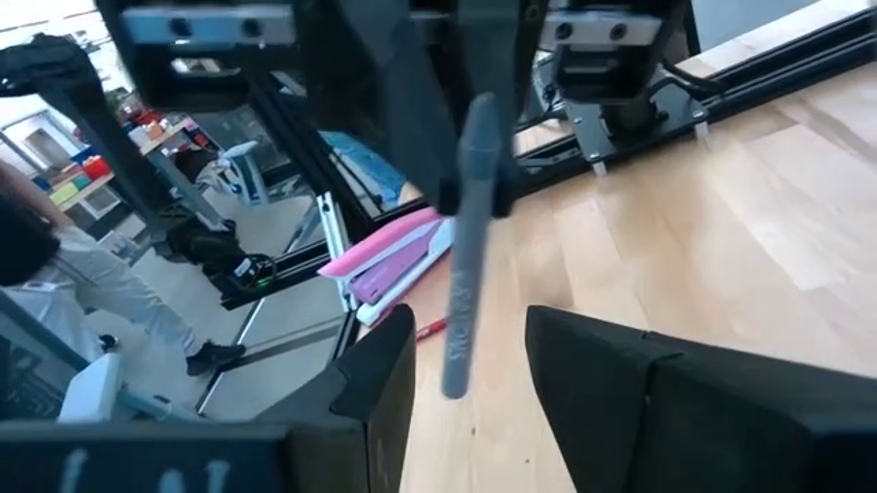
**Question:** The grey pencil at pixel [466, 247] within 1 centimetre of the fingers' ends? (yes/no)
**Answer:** No

